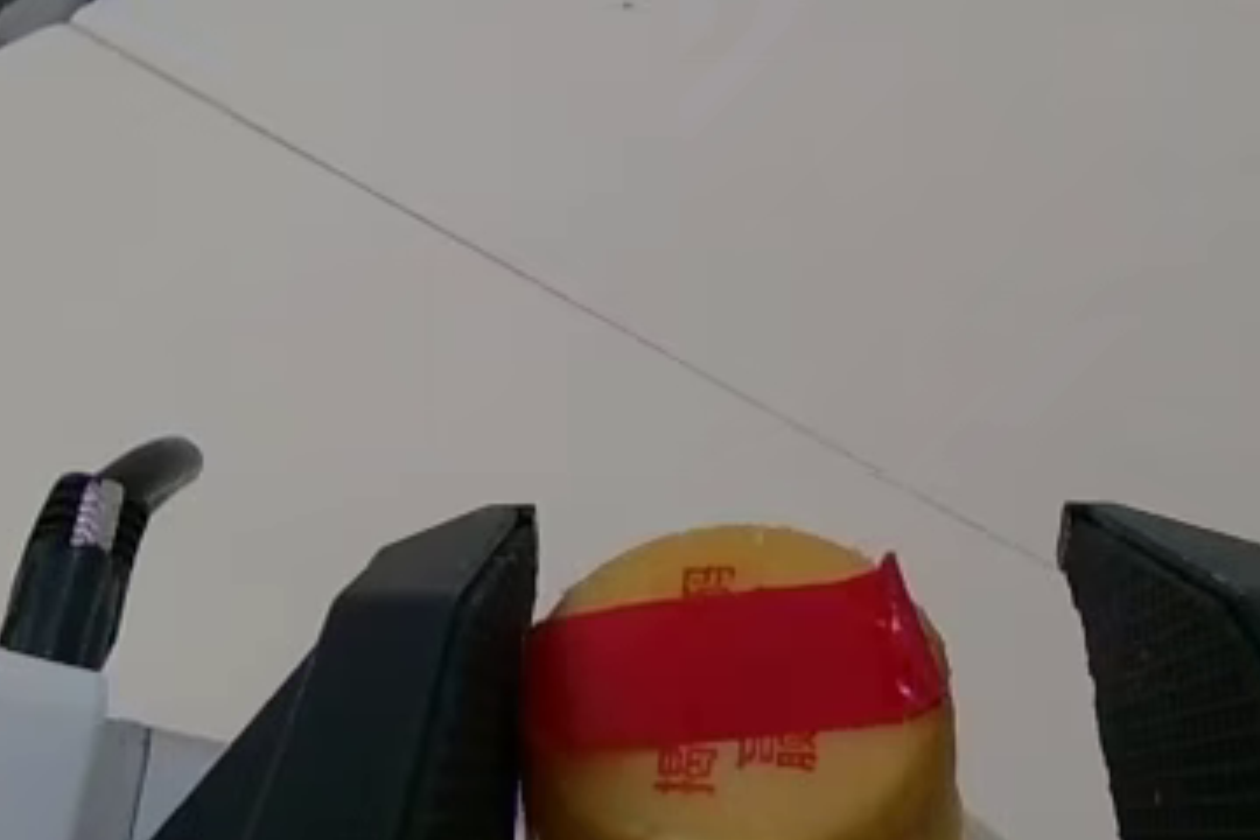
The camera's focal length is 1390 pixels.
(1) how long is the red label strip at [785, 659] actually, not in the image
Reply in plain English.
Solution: Around 2.6 cm, longest side.
